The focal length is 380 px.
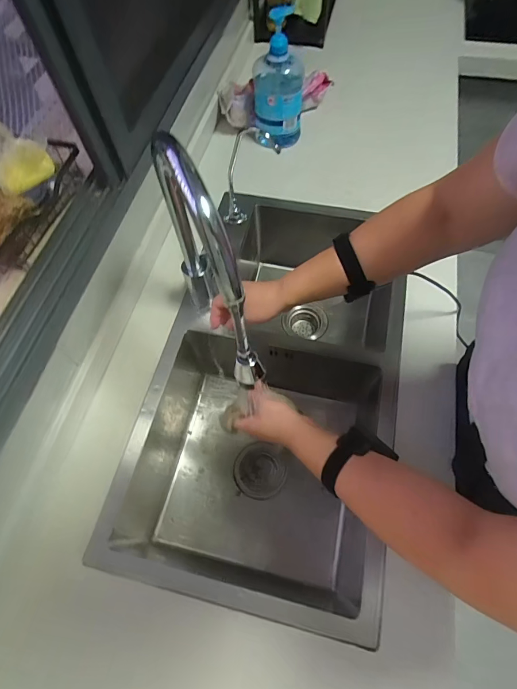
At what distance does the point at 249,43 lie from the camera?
3.439 feet

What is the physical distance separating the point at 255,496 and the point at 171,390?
0.273m

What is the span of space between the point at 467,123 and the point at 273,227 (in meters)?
0.830

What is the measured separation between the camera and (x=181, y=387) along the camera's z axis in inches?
31.39

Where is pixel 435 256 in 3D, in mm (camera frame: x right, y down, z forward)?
(211, -105, 450)

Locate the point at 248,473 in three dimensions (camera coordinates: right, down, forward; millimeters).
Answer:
(-21, 267, 776)

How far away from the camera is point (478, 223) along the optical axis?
0.392 m

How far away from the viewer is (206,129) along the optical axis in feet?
3.549

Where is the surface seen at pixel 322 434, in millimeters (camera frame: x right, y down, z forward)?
(79, 112, 465)

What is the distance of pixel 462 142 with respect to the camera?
4.184 ft

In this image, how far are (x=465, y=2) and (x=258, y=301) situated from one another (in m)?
1.360

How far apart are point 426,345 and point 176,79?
3.322 ft

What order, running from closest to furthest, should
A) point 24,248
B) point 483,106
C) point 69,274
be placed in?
point 24,248 < point 69,274 < point 483,106

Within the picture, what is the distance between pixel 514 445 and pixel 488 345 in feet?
0.274

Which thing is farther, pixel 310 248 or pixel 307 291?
pixel 310 248

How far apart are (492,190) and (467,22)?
4.644 ft

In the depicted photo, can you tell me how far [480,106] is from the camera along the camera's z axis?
3.705ft

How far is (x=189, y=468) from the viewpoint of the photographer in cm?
76.9

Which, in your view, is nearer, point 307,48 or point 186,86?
point 307,48

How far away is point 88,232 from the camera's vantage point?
630 millimetres

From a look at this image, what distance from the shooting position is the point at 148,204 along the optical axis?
0.587 m

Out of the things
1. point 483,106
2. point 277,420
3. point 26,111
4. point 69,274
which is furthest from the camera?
point 483,106

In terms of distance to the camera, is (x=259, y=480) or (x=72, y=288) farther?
(x=259, y=480)
